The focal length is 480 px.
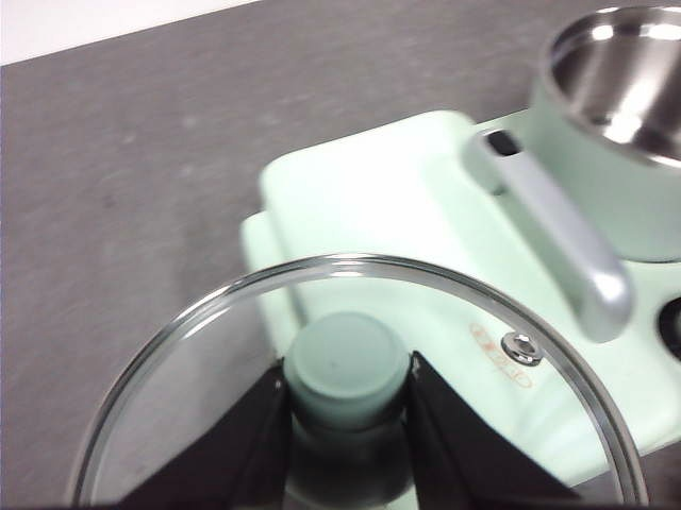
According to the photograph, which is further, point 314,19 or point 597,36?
point 314,19

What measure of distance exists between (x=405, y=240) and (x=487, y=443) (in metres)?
0.22

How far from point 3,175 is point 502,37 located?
552 millimetres

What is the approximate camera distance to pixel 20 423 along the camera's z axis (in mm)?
337

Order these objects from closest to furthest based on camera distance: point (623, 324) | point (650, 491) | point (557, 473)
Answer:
point (557, 473) → point (623, 324) → point (650, 491)

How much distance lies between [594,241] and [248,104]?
38.9 centimetres

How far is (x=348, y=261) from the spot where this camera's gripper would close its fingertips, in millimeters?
56

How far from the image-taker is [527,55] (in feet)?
1.77

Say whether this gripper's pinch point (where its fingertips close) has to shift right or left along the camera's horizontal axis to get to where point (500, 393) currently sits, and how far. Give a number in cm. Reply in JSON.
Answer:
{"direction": "right", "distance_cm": 5.1}

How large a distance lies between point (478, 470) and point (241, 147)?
45.0 cm

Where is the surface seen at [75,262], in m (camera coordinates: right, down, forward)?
(-0.232, 0.006, 0.412)

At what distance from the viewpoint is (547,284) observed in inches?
10.79

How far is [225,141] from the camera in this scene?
19.20 inches

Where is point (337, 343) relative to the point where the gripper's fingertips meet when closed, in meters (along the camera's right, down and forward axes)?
(-0.002, -0.007, -0.025)

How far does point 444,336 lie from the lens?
177mm

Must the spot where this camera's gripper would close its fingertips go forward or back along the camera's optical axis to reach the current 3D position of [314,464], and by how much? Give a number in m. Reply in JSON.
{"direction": "back", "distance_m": 0.026}

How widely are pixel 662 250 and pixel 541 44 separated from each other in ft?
1.13

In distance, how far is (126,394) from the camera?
151mm

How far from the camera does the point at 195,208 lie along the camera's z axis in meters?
0.44

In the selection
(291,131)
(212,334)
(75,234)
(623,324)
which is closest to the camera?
(212,334)

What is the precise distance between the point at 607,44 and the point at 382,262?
268mm

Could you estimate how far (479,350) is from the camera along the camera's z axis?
0.17 metres

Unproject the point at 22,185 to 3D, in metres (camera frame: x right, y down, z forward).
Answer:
(-0.313, -0.068, 0.466)

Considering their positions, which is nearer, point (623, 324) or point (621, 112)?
point (623, 324)

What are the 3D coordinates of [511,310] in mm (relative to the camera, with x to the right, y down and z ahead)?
(57, 19, 170)

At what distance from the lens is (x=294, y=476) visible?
4.30 inches

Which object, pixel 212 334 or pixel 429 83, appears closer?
pixel 212 334
